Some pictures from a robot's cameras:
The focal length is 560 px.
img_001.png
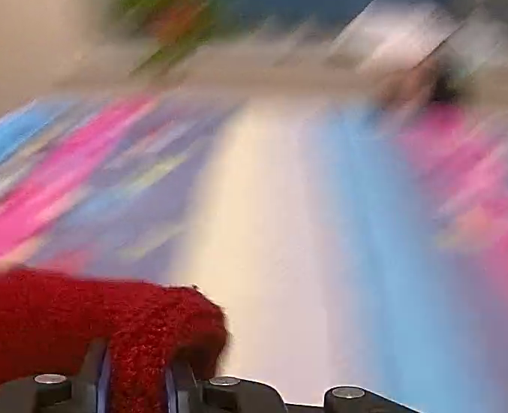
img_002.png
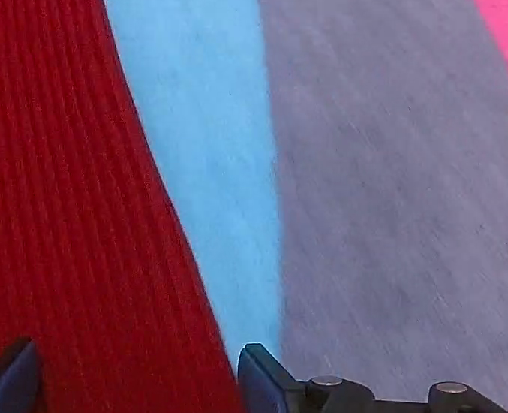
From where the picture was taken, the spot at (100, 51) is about 21.8 centimeters away.
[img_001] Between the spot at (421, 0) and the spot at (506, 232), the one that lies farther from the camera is the spot at (421, 0).
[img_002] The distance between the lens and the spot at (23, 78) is 20.4 centimeters.
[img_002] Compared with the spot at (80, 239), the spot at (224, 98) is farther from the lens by 5.3 centimeters.
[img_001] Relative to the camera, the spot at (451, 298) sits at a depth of 59.8 centimeters.
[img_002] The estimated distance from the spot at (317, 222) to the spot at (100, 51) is 11.0 centimeters.
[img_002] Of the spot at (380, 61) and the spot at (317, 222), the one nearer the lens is the spot at (317, 222).
